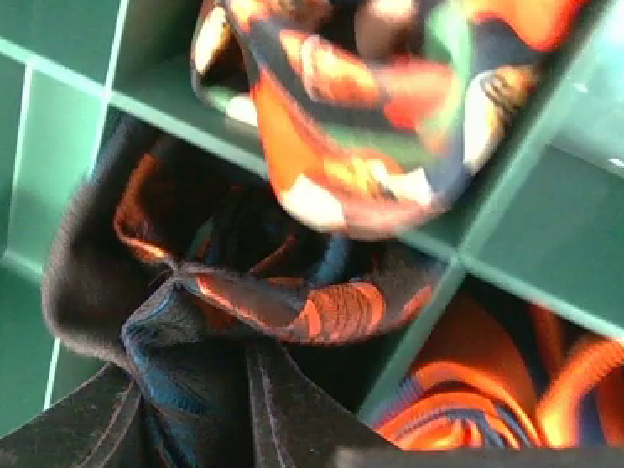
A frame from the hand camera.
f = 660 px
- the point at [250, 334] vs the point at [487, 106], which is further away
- The point at [250, 334].
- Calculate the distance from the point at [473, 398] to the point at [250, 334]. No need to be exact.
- About 5 cm.
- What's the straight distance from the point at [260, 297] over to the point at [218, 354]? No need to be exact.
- About 2 cm.
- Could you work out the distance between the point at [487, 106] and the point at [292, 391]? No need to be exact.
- About 5 cm.
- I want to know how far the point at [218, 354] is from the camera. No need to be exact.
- About 11 cm.
